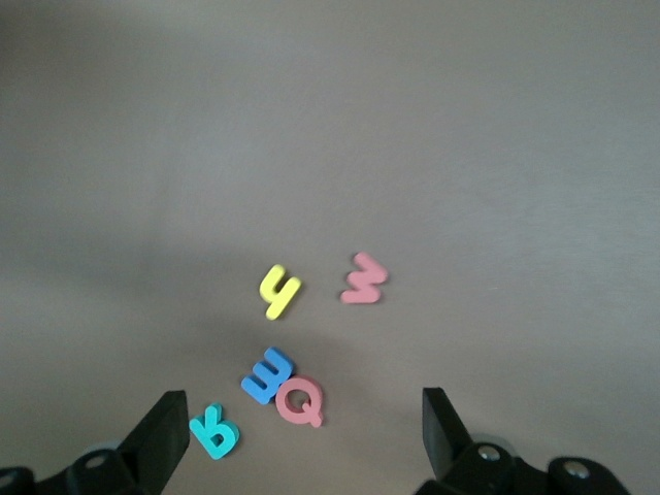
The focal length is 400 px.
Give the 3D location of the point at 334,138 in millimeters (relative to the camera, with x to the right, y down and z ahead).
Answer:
(2, -78, 282)

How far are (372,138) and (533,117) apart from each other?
109 millimetres

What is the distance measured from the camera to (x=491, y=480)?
0.308 ft

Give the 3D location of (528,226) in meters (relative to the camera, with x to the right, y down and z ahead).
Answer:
(0.132, -0.015, 0.268)

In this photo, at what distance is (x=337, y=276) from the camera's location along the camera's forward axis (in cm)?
28.3

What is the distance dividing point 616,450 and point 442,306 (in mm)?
147

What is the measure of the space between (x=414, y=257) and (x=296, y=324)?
96 mm

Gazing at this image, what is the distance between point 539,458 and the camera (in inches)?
10.57

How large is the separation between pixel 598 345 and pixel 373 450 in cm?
16.9

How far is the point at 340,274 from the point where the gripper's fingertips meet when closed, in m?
0.127

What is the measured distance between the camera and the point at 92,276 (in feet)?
1.009

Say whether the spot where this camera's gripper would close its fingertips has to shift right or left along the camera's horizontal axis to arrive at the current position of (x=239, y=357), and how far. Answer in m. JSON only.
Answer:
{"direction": "left", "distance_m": 0.057}

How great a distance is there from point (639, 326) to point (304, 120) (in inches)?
10.45

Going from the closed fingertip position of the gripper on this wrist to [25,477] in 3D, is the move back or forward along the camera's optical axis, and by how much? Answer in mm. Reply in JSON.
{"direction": "back", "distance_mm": 67}

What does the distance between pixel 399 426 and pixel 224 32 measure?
31.2cm

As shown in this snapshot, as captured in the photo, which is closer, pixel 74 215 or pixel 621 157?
pixel 621 157

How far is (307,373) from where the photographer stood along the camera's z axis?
287mm

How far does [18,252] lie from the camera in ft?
1.034

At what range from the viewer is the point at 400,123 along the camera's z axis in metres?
0.277

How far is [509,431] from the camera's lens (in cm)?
27.1

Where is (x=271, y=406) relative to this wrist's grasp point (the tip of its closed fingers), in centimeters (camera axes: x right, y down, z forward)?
(-3.3, 5.6, 12.7)

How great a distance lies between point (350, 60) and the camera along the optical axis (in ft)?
0.923

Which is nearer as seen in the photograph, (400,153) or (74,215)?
(400,153)

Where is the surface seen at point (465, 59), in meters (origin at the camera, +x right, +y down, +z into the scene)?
(0.091, -0.130, 0.272)

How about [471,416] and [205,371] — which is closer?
[471,416]
